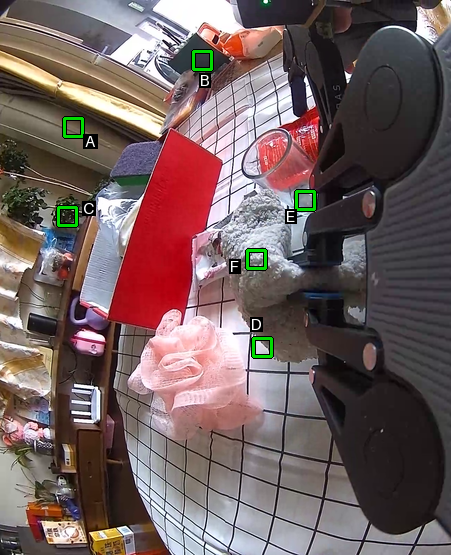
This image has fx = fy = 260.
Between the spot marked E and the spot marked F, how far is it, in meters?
0.125
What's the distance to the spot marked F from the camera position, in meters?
0.132
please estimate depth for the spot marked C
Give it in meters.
1.481
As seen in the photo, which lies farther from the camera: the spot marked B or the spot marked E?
spot marked B
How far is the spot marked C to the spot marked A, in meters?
0.628
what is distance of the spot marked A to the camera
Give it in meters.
1.278
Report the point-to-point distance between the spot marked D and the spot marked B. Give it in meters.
0.727
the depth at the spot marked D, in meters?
0.242
